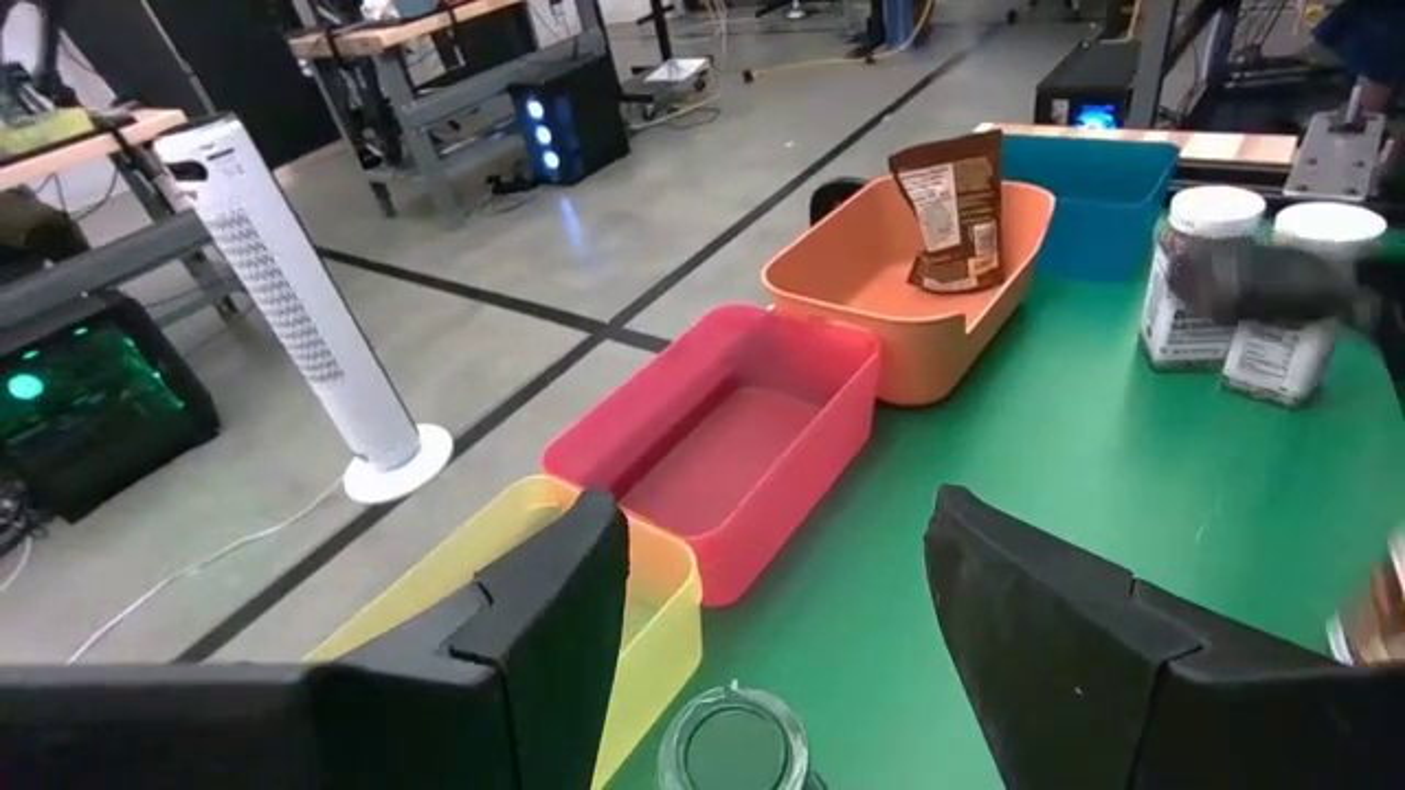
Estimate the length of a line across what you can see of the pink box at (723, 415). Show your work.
Actual span ≈ 13.9 cm
Edges: (655, 358), (820, 497)
Apparent span = √((820 - 655)² + (497 - 358)²) = 216 px
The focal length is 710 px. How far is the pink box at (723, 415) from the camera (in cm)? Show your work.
Distance = focal length · actual span / apparent span = 710 · 13.9 / 216 = 45.7 cm
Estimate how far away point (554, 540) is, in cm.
8.5
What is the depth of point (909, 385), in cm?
46.1
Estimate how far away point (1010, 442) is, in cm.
43.5
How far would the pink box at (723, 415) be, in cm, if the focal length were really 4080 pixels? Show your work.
Distance = focal length · actual span / apparent span = 4080 · 13.9 / 216 = 262.6 cm
